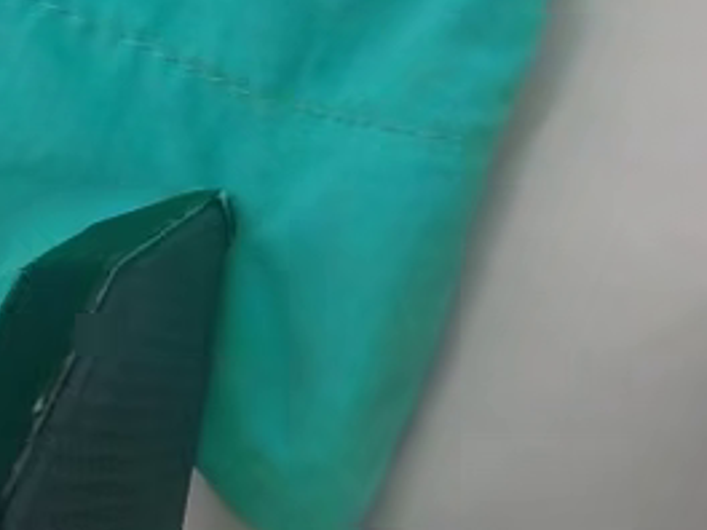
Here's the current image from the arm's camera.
### What is the depth value of the spot at pixel x=253, y=167? [inches] Round it. Answer in a sentence.
The distance from the camera to the spot at pixel x=253, y=167 comes out to 4 inches.

### What's the depth to the spot at pixel x=362, y=191? [inches] Round it. Answer in a sentence.
In camera coordinates, the spot at pixel x=362, y=191 has a depth of 4 inches.

### I'm checking: the spot at pixel x=378, y=97 further than 5 inches from the camera? True or false?
False.

### The spot at pixel x=247, y=445 is how far from the camera? [inches] Round it. Answer in a sentence.
By my estimate, the spot at pixel x=247, y=445 is 4 inches from the camera.

### How far is the spot at pixel x=250, y=461 from me, looking through this camera? [inches] Round it. Answer in a sentence.
The camera sees the spot at pixel x=250, y=461 at a depth of 4 inches.

### Camera distance of the spot at pixel x=325, y=60? [inches] Round it. Answer in a sentence.
The distance from the camera to the spot at pixel x=325, y=60 is 4 inches.

